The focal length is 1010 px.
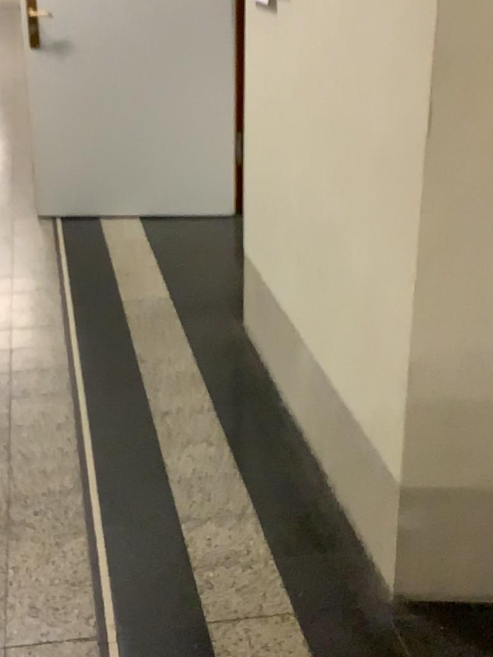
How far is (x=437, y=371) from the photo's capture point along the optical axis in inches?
84.8

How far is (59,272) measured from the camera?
4.40m

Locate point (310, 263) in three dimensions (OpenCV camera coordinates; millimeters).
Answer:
(174, -180, 2809)

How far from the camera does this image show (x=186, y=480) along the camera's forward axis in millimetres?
2806

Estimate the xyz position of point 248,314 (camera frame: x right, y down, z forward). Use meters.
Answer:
(0.01, -0.05, 3.72)

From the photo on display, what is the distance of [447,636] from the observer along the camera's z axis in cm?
224

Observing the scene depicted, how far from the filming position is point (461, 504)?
227 cm

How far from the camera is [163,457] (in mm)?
2923

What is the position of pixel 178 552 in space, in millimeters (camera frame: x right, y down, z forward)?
(-171, 555, 2510)

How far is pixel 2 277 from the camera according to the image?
4.31 meters

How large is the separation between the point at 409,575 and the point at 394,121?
1.02 meters

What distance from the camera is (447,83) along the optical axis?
1.94 metres

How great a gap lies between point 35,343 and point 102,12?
1.93 metres

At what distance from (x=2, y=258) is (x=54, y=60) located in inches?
41.7

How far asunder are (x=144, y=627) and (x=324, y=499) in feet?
2.28

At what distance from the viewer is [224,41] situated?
479 cm
